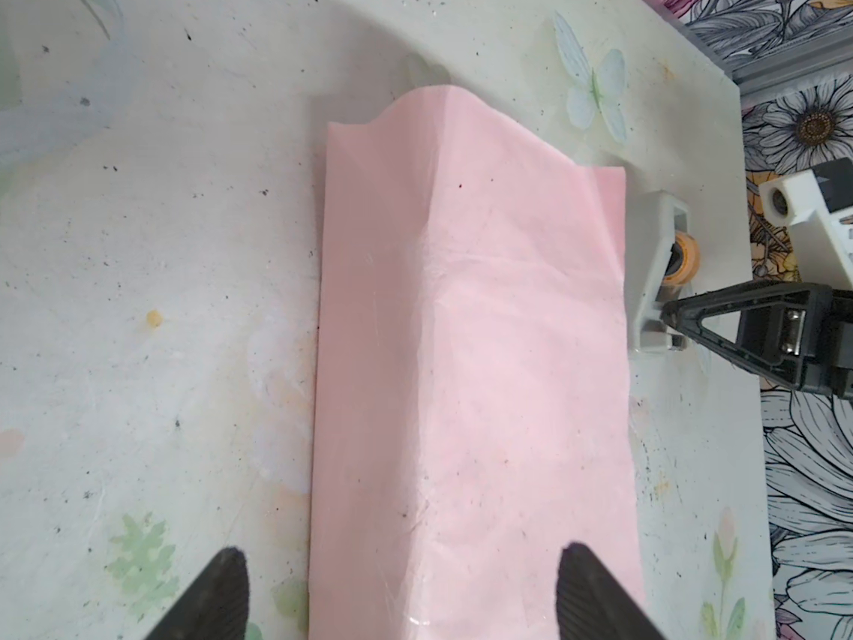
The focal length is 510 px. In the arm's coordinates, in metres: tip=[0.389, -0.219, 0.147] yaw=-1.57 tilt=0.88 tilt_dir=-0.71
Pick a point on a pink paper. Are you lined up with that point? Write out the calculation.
Pink paper: at (471, 414)
Spot straight below the gripper: (189, 476)
Offset right in the picture ~ 0.077 m
Offset up in the picture ~ 0.022 m
Picture right, in the arm's axes = (cos(yaw), sin(yaw)) = (cos(-1.57), sin(-1.57)) = (0.001, -1.000)
Picture up, in the arm's axes = (-sin(yaw), cos(yaw)) = (1.000, 0.001)
Move = offset right * picture right + offset up * picture up = 0.077 * (0.001, -1.000) + 0.022 * (1.000, 0.001) = (0.022, -0.077) m
New position = tip + move = (0.389, -0.219) + (0.022, -0.077) = (0.411, -0.296) m
Length of the move = sqrt(0.022**2 + (-0.077)**2) = 0.080 m
Lined up (within 0.02 m)? 0.080 >= 0.02, so no
